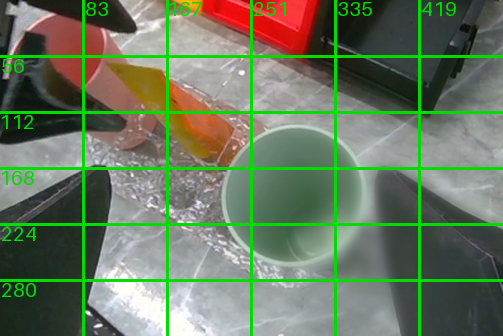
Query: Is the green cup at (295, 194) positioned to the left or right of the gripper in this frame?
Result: Right
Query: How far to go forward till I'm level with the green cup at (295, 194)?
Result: 0.125 m
